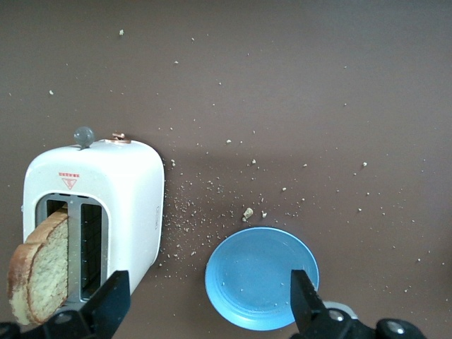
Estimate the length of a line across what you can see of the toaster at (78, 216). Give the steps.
True size ≈ 18.8 cm
Edges: (22, 216), (162, 216)
Size in the image = 162 − 22 = 140 px
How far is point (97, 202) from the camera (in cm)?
31.5
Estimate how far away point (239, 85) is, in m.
0.439
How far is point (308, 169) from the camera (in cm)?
45.9
